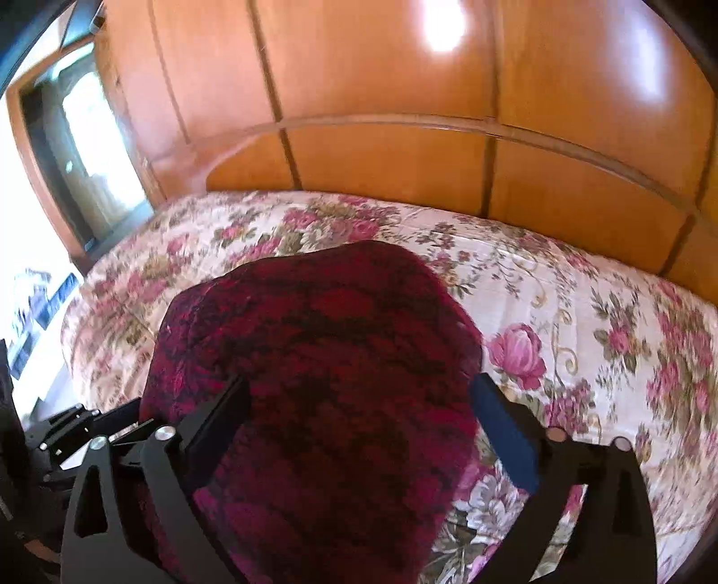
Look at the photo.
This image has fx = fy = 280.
[INFO] far object the spot at x=420, y=77 vs the spot at x=358, y=110: the spot at x=358, y=110
[INFO] far object the spot at x=497, y=176 vs the spot at x=458, y=208: the spot at x=458, y=208
[INFO] far object the spot at x=451, y=232 vs the spot at x=506, y=278: the spot at x=451, y=232
[INFO] the spot at x=418, y=90 depth estimate: 30.3 cm
[INFO] the spot at x=497, y=176 ↔ the spot at x=451, y=232 distance: 12.8 cm
